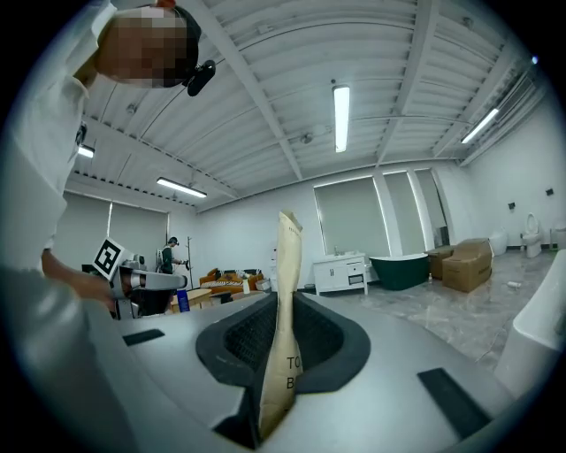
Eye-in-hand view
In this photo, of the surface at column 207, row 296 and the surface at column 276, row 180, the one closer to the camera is the surface at column 207, row 296.
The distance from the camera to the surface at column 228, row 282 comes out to 3.19 meters.
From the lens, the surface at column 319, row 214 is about 3.25 meters away.
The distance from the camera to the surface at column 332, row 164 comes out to 2.94 meters.
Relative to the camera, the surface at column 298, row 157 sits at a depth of 2.63 meters.
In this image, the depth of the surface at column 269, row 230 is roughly 3.55 meters.
